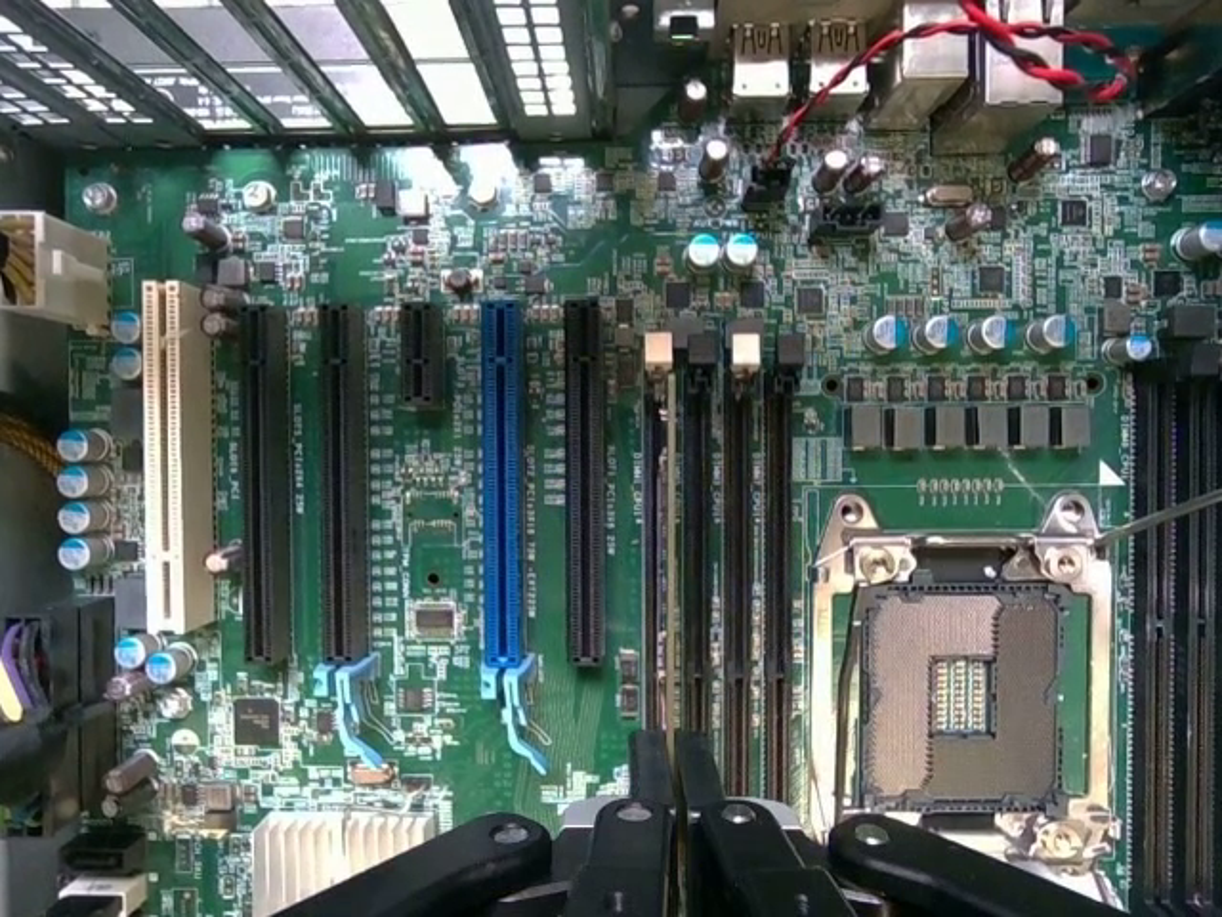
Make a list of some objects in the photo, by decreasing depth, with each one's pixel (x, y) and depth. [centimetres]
cylindrical capacitor: [144, 765], 19.4 cm
black expansion slot: [585, 386], 19.0 cm
black expansion slot: [266, 476], 19.0 cm
black expansion slot: [342, 381], 18.9 cm
cylindrical capacitor: [132, 650], 18.9 cm
cylindrical capacitor: [170, 663], 18.9 cm
cylindrical capacitor: [212, 235], 18.9 cm
cylindrical capacitor: [75, 553], 18.8 cm
cylindrical capacitor: [75, 516], 18.8 cm
cylindrical capacitor: [75, 480], 18.7 cm
cylindrical capacitor: [1196, 243], 18.4 cm
cylindrical capacitor: [988, 335], 18.4 cm
cylindrical capacitor: [934, 335], 18.4 cm
cylindrical capacitor: [703, 251], 18.4 cm
white expansion slot: [178, 455], 18.1 cm
cylindrical capacitor: [713, 161], 18.1 cm
cylindrical capacitor: [976, 218], 18.0 cm
cylindrical capacitor: [865, 172], 18.0 cm
cylindrical capacitor: [833, 165], 17.9 cm
cylindrical capacitor: [1041, 153], 17.7 cm

